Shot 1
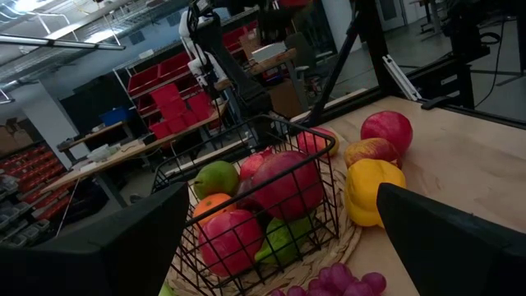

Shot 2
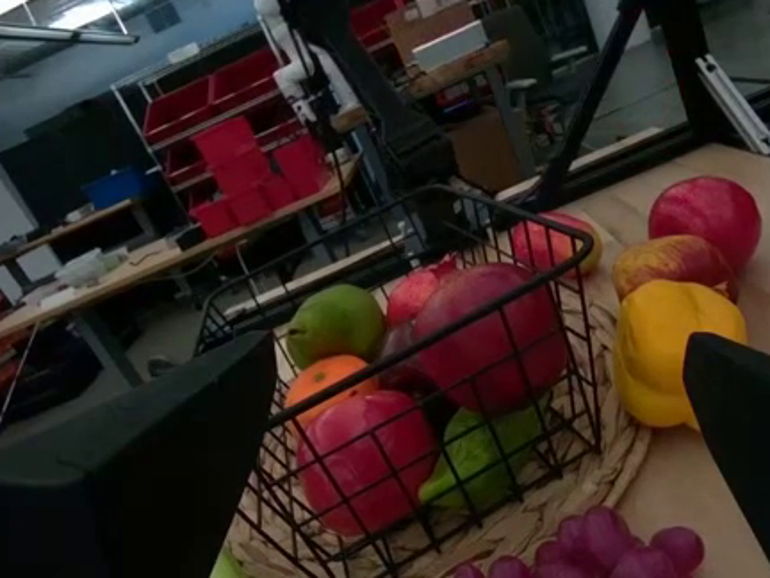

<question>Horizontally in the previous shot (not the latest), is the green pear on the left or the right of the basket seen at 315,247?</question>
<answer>Left.</answer>
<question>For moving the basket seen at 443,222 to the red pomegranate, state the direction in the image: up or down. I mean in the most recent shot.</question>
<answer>Down.</answer>
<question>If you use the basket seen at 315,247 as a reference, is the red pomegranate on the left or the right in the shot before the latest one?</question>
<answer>Left.</answer>
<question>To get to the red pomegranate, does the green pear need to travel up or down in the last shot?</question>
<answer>Down.</answer>
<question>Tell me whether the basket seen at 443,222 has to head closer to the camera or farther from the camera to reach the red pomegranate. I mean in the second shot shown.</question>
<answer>Closer.</answer>
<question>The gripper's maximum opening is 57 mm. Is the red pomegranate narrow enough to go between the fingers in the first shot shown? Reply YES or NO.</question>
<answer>NO.</answer>
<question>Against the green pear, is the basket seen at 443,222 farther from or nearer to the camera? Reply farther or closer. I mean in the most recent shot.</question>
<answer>Farther.</answer>
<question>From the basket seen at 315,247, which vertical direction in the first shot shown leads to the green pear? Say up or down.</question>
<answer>Up.</answer>
